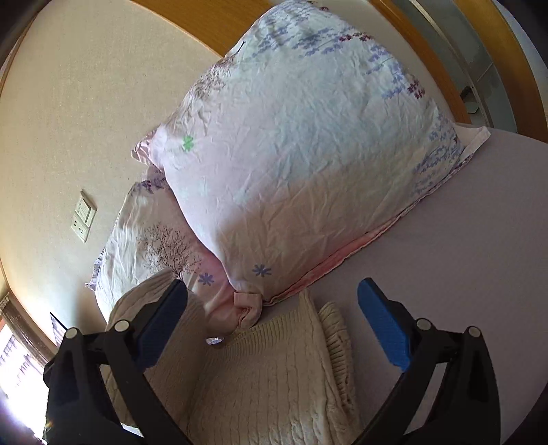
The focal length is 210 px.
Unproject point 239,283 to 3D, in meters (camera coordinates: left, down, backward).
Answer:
(0.051, 0.090, -0.305)

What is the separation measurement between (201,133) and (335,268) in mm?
256

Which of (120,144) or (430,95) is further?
(120,144)

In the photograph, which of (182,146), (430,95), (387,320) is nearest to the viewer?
(387,320)

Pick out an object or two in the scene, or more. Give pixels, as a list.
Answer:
- wall socket (83, 215)
- sweater (274, 376)
- lilac sheet (480, 239)
- wooden headboard (425, 45)

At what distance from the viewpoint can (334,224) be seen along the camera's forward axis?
238mm

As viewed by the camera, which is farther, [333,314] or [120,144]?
[120,144]

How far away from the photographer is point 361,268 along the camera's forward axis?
24.2cm

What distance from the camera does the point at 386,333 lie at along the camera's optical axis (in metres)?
0.074

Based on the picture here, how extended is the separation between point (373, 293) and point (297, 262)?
177 mm

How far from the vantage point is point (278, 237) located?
0.823ft

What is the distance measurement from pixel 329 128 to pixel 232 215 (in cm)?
15.0

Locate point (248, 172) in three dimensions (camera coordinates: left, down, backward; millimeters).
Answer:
(27, -57, -229)

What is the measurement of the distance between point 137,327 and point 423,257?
241 mm

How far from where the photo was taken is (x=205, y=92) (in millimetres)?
247

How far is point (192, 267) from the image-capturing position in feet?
1.104

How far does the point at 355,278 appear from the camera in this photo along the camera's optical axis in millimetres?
239

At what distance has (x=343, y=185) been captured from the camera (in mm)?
216
